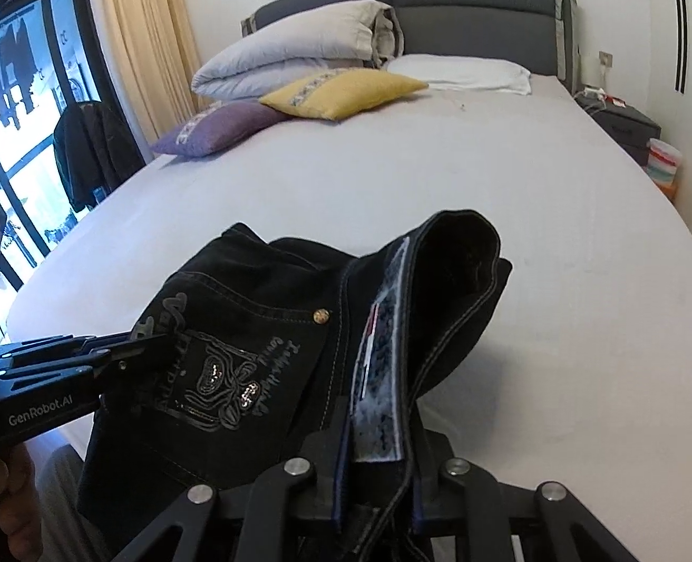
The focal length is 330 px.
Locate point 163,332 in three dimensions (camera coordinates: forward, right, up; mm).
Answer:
(173, -112, -28)

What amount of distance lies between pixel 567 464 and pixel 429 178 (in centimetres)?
42.2

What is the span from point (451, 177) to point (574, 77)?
73.87 inches

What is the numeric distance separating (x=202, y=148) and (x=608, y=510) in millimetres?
1054

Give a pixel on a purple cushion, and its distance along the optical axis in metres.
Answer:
[220, 126], 0.834 metres

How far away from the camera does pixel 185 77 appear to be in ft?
6.242

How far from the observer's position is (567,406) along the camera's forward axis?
0.179 m

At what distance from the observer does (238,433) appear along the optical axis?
149 mm

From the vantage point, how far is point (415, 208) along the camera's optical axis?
404mm

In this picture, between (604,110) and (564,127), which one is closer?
(564,127)

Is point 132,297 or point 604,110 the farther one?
point 604,110

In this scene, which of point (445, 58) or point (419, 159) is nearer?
point (419, 159)

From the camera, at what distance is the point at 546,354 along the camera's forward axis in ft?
0.704

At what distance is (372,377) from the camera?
9.6 centimetres

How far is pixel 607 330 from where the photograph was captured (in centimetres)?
21.4

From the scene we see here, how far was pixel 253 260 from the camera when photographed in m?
0.227

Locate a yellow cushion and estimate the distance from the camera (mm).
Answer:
[341,89], 835 mm

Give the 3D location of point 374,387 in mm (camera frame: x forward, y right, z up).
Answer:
(94, 8, -32)

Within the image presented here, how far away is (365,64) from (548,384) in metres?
1.579
